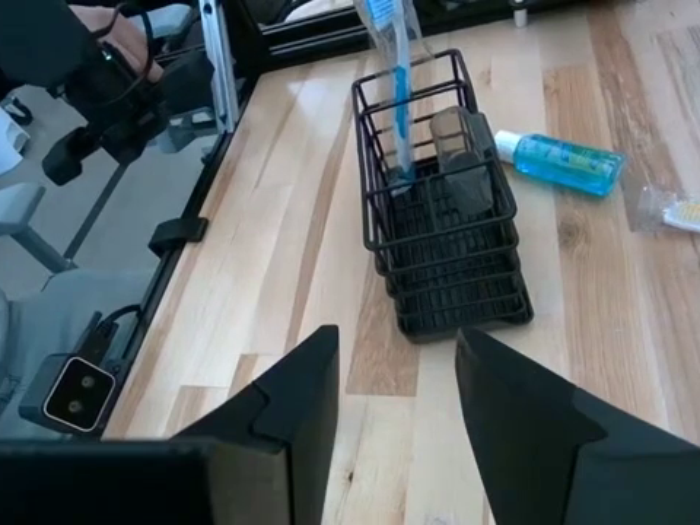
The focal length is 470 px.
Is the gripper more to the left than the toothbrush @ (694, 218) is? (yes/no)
yes
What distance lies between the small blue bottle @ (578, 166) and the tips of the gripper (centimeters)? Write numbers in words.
twenty-seven centimetres
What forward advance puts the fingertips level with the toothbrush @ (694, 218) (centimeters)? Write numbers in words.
eighteen centimetres
